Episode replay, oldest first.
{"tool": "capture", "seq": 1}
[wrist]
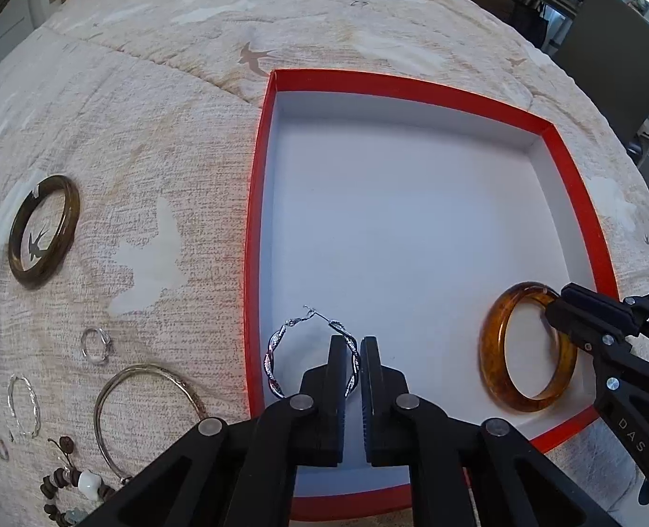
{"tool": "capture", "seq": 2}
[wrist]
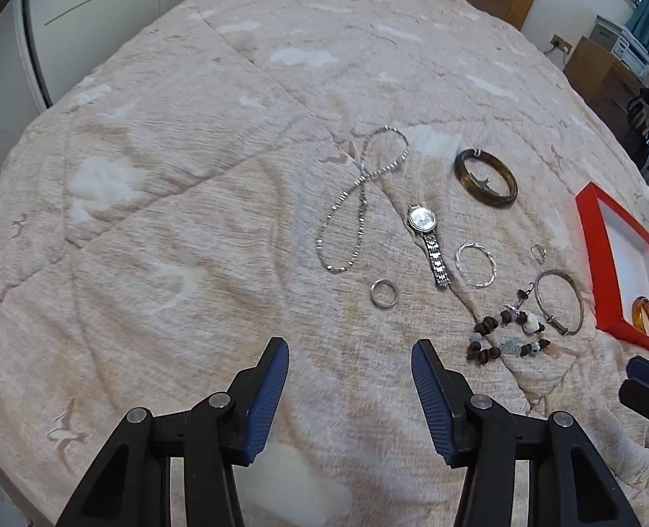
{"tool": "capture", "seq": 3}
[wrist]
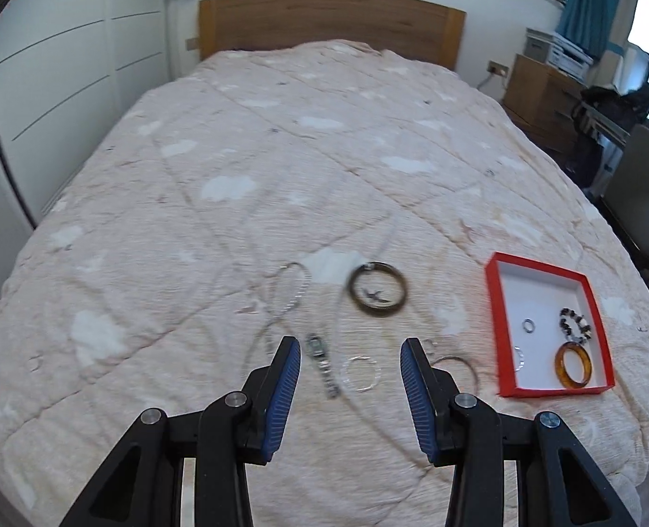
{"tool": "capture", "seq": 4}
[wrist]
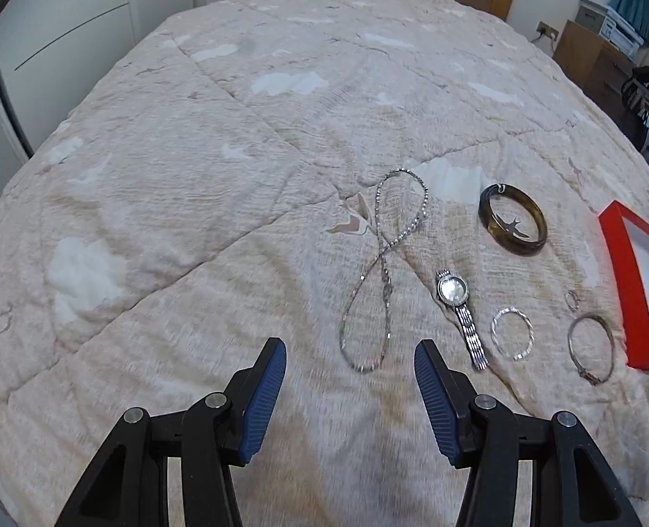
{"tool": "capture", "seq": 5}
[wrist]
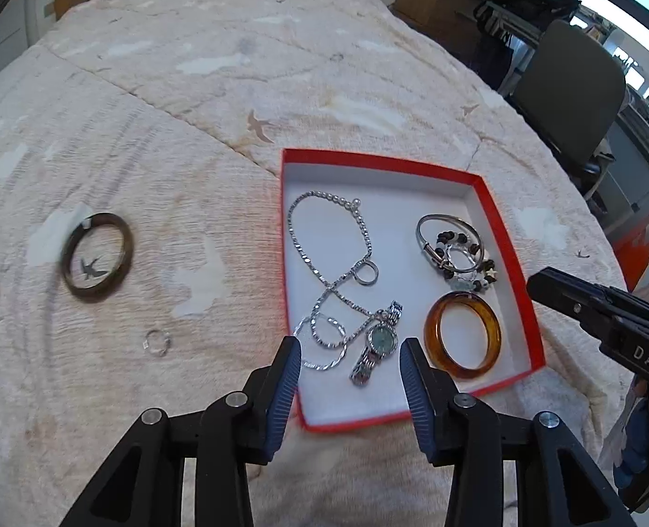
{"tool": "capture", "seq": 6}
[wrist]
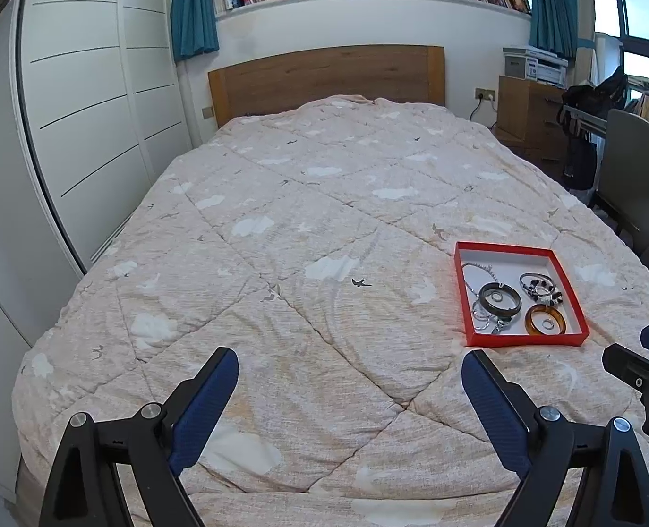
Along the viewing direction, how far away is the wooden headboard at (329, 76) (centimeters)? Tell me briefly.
Estimated at 157.4 cm.
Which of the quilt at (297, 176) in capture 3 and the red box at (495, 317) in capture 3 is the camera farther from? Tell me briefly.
The quilt sits farther back.
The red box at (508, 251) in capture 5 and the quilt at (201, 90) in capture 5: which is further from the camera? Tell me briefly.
I think the quilt.
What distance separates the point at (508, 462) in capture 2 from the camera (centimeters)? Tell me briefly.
4.5 cm or so.
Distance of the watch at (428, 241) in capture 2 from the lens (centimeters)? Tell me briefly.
21.6 cm.
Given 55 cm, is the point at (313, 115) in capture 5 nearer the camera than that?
yes
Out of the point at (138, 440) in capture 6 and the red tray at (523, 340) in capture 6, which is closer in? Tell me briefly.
The closer one is the point at (138, 440) in capture 6.
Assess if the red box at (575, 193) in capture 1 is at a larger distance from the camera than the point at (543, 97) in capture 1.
no
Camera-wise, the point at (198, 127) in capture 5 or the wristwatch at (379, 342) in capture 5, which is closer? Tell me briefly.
the wristwatch at (379, 342) in capture 5
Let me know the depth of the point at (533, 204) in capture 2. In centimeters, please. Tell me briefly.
I'd say 24.7 cm.
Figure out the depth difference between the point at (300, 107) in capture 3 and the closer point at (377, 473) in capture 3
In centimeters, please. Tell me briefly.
Roughly 54.0 cm.
